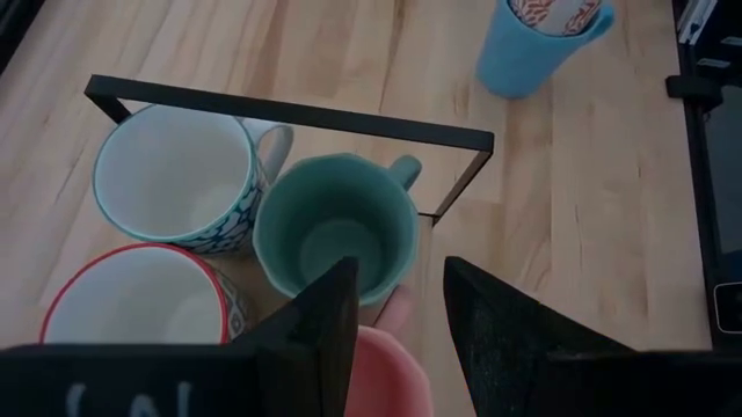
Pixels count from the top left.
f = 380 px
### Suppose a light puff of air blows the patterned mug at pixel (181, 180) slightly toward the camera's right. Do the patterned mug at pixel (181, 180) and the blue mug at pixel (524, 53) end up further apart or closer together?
Closer together.

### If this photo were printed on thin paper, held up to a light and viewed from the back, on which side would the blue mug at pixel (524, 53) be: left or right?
Left.

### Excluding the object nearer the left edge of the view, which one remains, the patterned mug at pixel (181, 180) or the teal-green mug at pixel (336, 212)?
The teal-green mug.

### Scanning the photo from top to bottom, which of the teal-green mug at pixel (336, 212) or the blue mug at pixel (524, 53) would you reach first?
The blue mug.

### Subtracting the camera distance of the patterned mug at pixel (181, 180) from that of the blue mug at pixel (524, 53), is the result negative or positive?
Positive.

